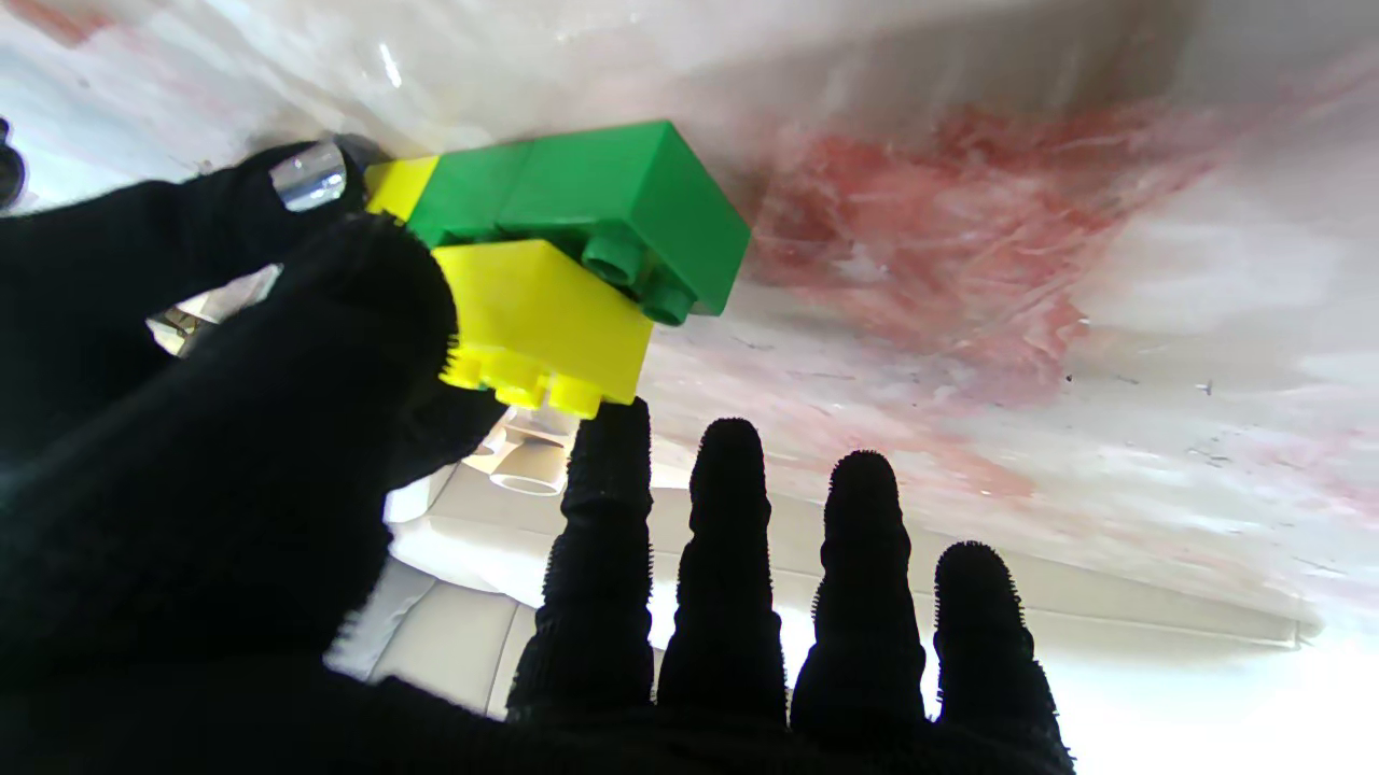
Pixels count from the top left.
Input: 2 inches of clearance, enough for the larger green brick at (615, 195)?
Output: Yes
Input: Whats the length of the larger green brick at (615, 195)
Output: 1.8 inches
